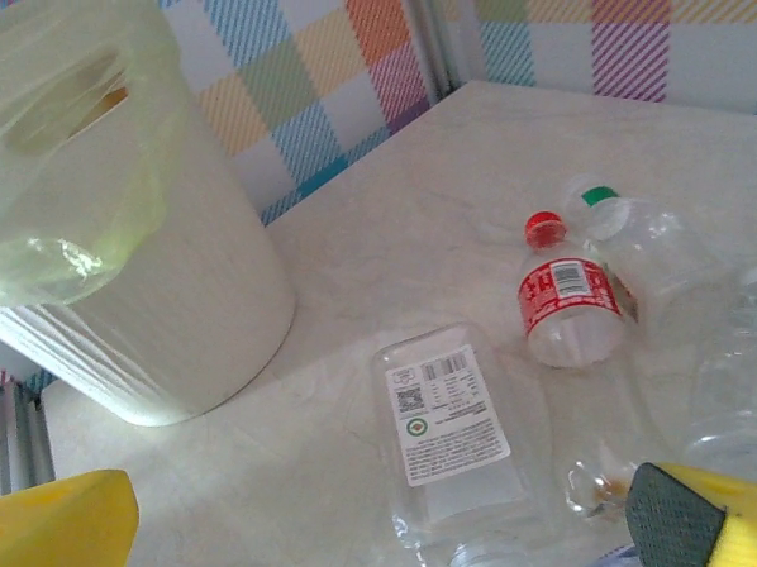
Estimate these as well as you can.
### Sideways adjustment for the red-labelled bottle at column 567, row 296 (mm)? Reply in plain English.
Probably 119 mm to the right.

### Forward distance along the gripper's pointing direction, fingertips to the red-labelled bottle at column 567, row 296 (mm)? Reply in plain English.
Approx. 215 mm.

